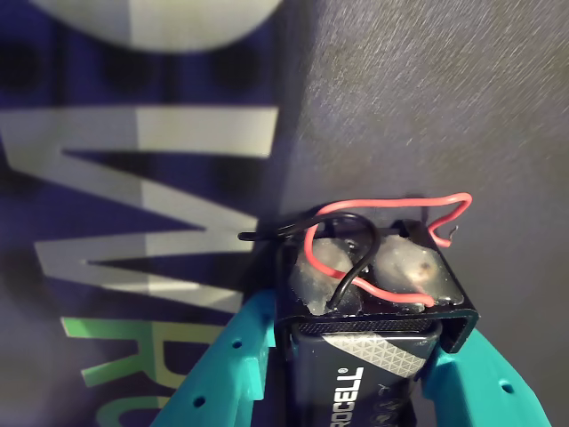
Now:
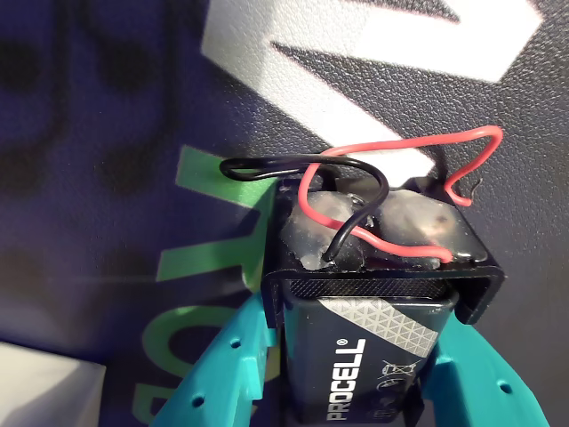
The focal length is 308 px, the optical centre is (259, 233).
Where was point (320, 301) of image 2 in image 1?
moved
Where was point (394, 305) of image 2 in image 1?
moved
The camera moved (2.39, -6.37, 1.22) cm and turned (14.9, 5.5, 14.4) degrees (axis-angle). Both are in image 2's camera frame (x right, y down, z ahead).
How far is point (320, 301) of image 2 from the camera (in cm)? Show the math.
Same point in image 1: it moved, so can't triangulate
Estimated depth ≈ 7.7 cm
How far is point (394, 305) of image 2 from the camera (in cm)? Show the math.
Same point in image 1: it moved, so can't triangulate
Estimated depth ≈ 7.7 cm
